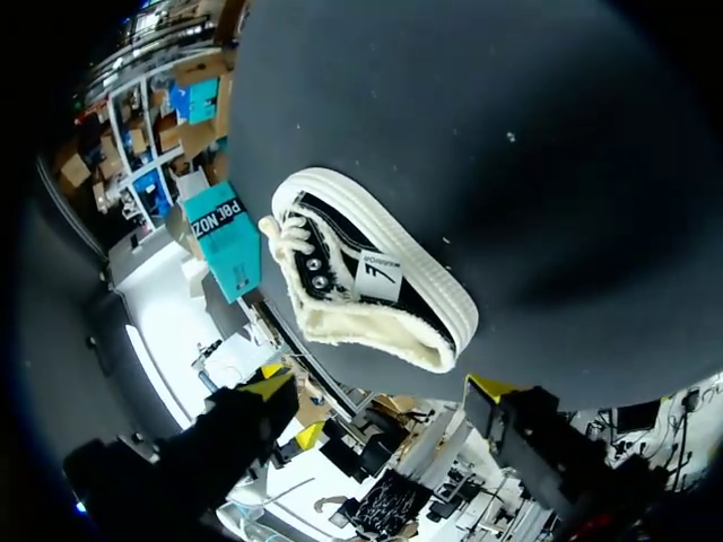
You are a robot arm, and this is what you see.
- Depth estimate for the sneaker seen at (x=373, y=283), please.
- About 18.8 cm from the camera.
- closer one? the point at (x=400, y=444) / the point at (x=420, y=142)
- The point at (x=420, y=142).
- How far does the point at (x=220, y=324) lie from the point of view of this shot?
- 266.3 cm from the camera.
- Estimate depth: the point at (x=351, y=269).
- Maybe 19.6 cm.
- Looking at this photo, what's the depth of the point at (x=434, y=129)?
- Approximately 13.1 cm.
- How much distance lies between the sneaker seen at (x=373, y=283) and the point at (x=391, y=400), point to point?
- My estimate is 195.9 cm.
